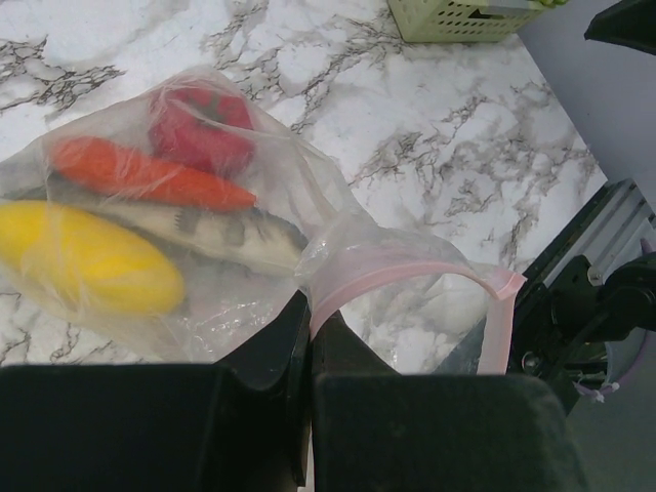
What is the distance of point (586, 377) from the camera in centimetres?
48.5

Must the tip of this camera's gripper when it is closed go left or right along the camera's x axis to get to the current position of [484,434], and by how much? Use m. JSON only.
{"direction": "right", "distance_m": 0.018}

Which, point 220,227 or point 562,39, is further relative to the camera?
point 562,39

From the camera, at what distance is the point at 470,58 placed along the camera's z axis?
0.540m

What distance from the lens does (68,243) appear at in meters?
0.249

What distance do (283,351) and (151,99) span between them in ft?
1.027

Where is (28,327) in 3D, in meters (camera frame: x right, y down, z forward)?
(-0.201, 0.051, 0.263)

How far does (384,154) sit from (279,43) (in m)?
0.157

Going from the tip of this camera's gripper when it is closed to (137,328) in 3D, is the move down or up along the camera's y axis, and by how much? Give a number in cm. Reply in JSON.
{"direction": "down", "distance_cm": 3.6}

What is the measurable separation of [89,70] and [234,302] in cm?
22.1

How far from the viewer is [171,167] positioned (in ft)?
0.988

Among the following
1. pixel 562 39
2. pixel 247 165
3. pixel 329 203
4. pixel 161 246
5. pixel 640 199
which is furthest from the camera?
pixel 640 199

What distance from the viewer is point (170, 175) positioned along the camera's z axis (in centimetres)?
29.7

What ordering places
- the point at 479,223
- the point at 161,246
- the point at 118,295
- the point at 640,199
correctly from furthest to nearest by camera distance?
the point at 640,199 → the point at 479,223 → the point at 161,246 → the point at 118,295

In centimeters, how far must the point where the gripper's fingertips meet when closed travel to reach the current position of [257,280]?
18.2

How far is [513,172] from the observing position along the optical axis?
52.1 cm

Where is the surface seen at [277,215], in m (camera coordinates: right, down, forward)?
(-0.045, -0.030, 0.338)

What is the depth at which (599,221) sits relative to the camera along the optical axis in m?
0.581

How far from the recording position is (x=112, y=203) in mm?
278

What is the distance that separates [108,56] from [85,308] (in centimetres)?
21.1

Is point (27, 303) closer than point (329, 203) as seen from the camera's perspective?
Yes

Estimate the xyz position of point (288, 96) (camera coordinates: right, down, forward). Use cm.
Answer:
(-4.2, -15.3, 39.7)

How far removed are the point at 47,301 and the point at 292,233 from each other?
17.7cm

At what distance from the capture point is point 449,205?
45.7 cm

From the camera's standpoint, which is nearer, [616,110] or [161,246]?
[161,246]

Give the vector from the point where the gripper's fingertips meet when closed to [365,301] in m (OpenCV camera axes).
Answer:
(0.039, 0.029, 0.230)

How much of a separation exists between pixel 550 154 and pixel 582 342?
0.271m
